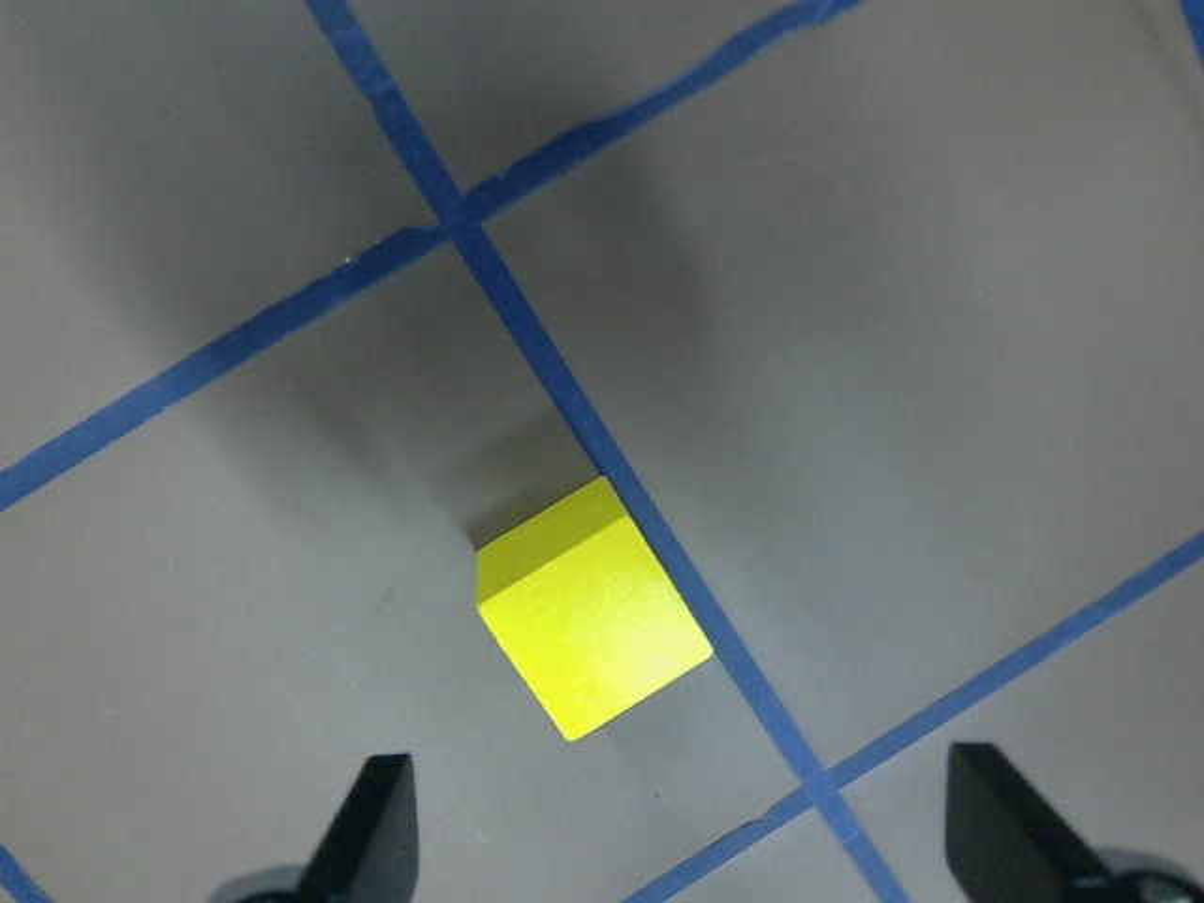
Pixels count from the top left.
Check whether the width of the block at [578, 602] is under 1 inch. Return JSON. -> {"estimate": false}
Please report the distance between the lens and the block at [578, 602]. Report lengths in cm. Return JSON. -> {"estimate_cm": 23.9}
